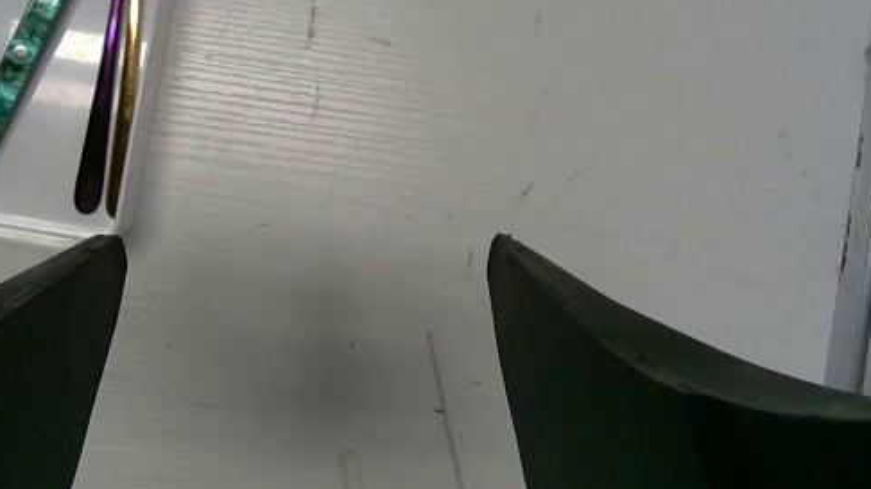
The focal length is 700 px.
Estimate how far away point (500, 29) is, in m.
0.326
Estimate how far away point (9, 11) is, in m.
0.303
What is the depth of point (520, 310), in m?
0.125
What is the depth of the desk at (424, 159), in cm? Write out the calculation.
True size ≈ 33.6 cm
Endpoints: (157, 121), (845, 221)
Size in pixels = sqrt((845 - 157)^2 + (221 - 121)^2) = 695 px
Depth = focal length * true size / size in pixels = 700 * 33.6 / 695 = 33.8 cm
